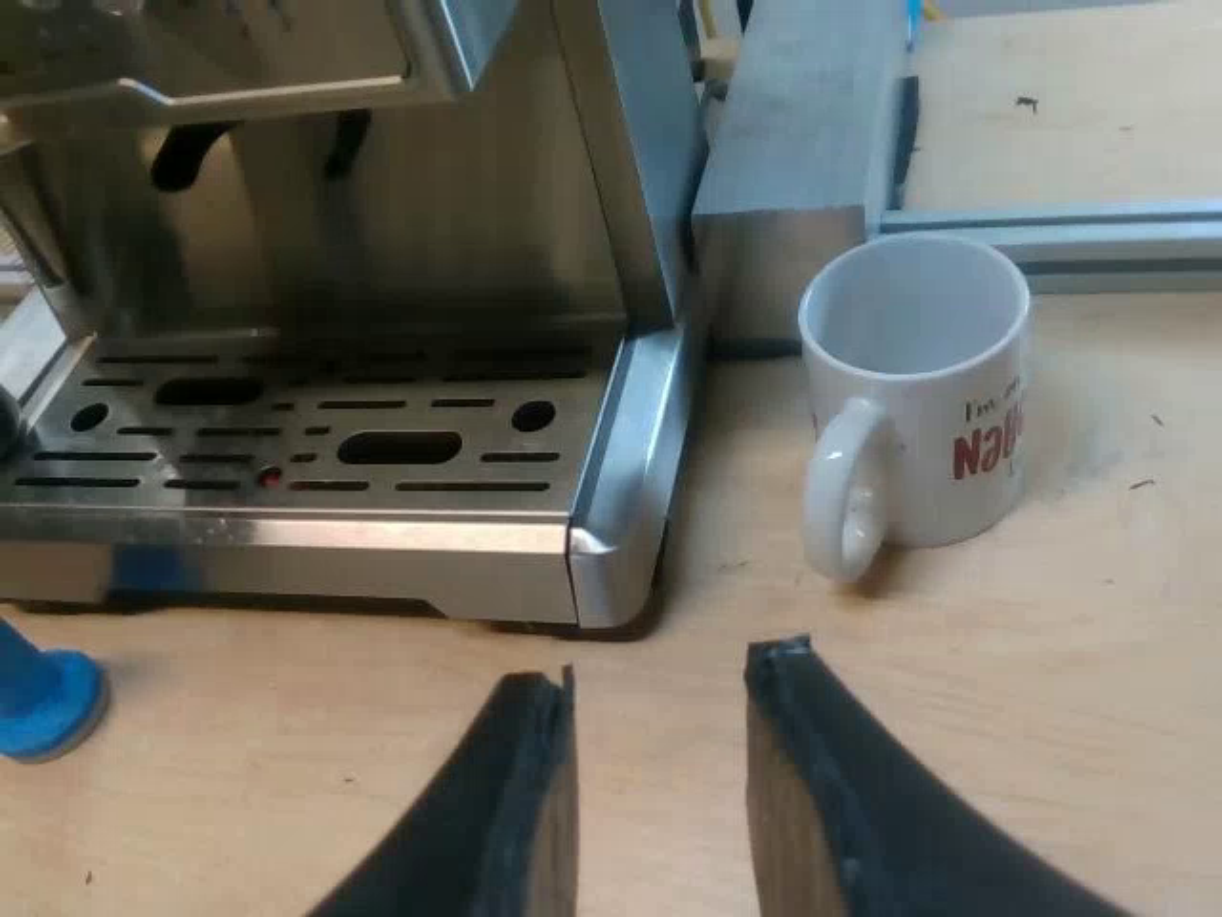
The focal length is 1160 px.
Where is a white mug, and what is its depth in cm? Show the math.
Location: (913, 319)
Edges: (911, 233), (920, 545)
Apparent size = √((920 − 911)² + (545 − 233)²) = 312 px
True size ≈ 12.1 cm
Distance = focal length × true size ÷ apparent size = 1160 × 12.1 ÷ 312 = 45.0 cm
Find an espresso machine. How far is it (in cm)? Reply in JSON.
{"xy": [358, 335], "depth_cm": 54.9}
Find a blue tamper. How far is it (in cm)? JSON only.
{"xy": [52, 692], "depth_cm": 48.8}
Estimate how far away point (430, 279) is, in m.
0.52
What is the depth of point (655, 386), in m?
0.49
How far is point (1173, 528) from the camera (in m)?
0.45
